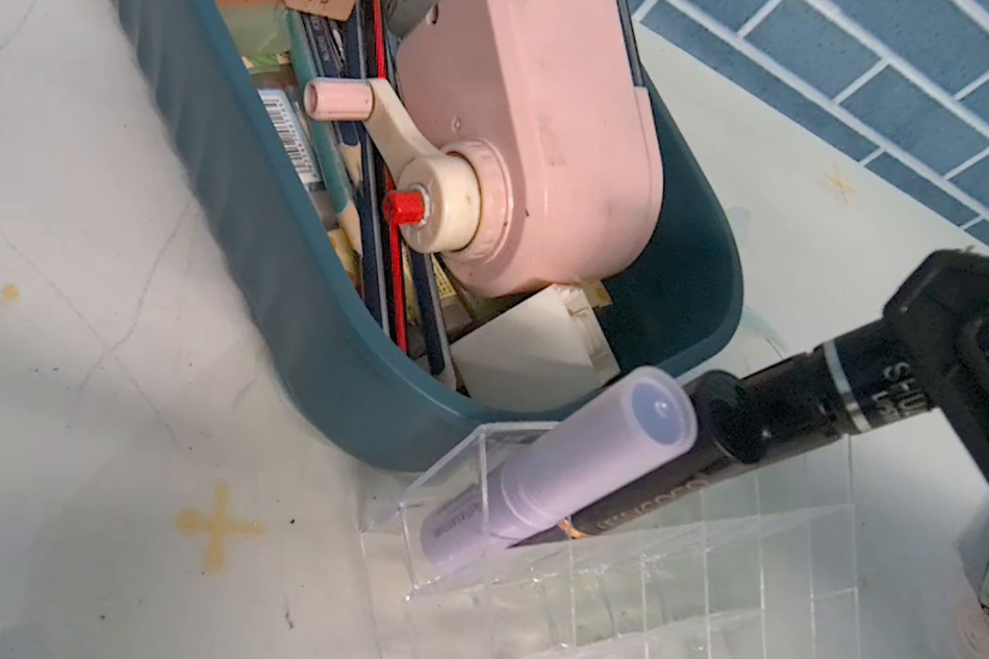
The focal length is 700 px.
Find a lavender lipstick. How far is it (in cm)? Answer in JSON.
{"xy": [553, 475], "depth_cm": 15.6}
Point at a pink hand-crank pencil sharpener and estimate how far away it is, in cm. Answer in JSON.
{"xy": [531, 115], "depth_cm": 19.4}
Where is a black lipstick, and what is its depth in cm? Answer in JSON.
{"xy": [671, 472], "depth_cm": 15.0}
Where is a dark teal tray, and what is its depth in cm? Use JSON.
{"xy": [206, 169], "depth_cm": 20.3}
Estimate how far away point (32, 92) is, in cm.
20.8
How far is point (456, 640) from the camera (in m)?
0.210
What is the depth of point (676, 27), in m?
0.428
